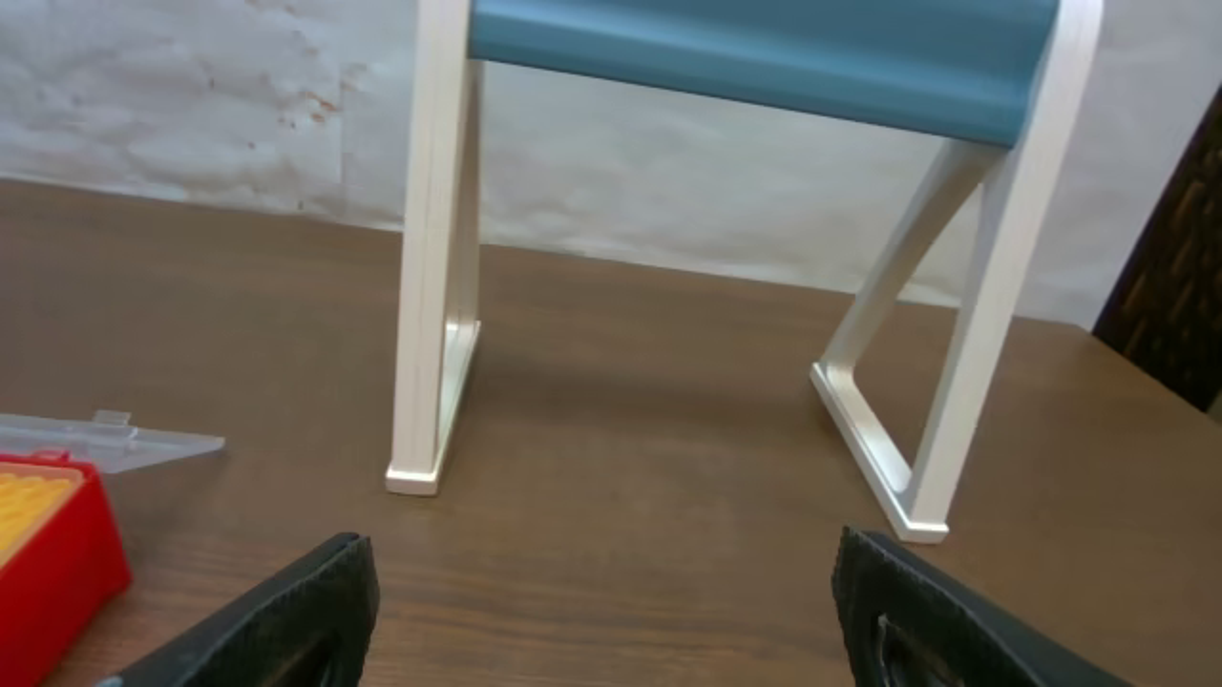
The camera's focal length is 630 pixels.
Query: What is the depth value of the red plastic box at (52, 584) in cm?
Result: 22.0
